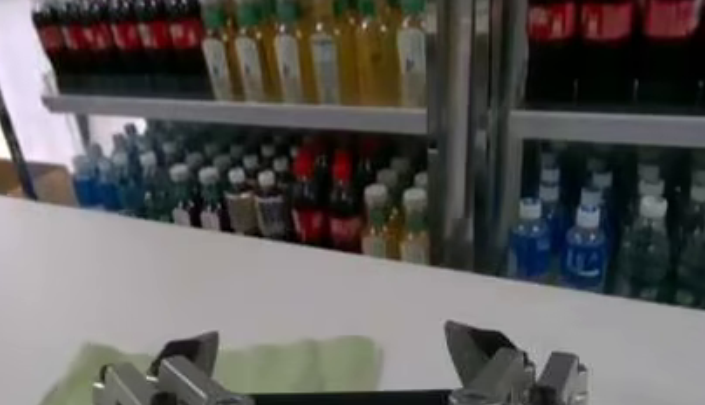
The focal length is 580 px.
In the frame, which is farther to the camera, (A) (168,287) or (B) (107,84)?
(B) (107,84)

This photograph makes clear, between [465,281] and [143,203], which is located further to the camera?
[143,203]

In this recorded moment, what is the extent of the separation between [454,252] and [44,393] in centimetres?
70.0

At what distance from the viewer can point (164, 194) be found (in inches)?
47.09

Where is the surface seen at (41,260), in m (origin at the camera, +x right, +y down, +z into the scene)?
(-0.244, 0.046, 0.438)

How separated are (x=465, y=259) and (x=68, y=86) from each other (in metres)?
0.895

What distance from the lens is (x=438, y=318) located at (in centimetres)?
33.5

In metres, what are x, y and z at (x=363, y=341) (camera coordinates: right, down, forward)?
(0.006, 0.078, 0.323)

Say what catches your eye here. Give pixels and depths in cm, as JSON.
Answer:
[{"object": "shirt", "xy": [281, 363], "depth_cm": 31.3}]

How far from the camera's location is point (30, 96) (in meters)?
2.248

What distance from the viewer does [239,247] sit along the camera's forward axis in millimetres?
428

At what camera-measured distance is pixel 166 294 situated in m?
0.382

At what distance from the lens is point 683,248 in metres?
0.827

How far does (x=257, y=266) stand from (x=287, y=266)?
22 mm

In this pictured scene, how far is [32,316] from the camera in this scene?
37.5 centimetres

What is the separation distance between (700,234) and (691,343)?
585mm

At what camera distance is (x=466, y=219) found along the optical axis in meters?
0.879

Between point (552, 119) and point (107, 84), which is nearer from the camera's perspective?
point (552, 119)
